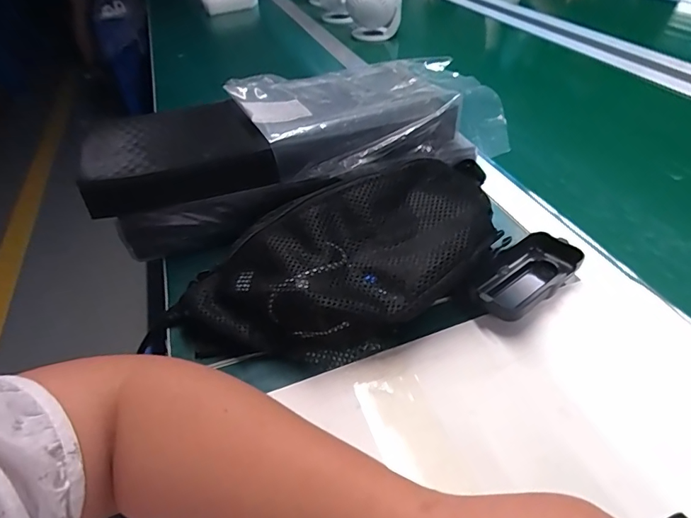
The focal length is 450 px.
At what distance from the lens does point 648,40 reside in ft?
4.842

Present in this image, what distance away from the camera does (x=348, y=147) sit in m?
0.420

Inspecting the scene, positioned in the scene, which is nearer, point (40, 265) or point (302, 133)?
point (302, 133)

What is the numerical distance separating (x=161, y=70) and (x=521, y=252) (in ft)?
2.761

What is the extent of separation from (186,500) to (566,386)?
25.5 cm

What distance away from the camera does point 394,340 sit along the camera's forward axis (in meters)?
0.346

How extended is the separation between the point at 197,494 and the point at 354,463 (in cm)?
8.0

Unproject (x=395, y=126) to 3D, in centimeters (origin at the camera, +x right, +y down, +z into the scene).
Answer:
(4.8, -12.8, 43.1)

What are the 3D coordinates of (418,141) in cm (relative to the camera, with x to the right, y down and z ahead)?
(7.3, -11.7, 44.3)

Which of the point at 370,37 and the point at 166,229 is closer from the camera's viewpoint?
the point at 166,229

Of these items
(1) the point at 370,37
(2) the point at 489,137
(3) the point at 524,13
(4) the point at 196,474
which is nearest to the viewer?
(4) the point at 196,474

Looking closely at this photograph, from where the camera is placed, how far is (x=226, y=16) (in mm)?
1094

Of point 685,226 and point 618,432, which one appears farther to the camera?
point 685,226

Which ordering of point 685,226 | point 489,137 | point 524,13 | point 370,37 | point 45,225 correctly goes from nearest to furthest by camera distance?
point 489,137
point 685,226
point 370,37
point 524,13
point 45,225

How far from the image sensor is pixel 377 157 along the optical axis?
43.6 centimetres

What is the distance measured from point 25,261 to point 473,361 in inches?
68.89

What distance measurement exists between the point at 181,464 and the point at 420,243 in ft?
0.735

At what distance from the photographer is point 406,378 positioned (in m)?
0.321

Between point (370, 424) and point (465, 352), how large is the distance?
0.093 metres

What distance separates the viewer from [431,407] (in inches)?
11.99

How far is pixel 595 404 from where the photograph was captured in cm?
30.9

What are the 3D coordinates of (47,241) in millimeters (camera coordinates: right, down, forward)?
(-998, -58, 1498)

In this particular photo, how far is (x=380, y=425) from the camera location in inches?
11.62
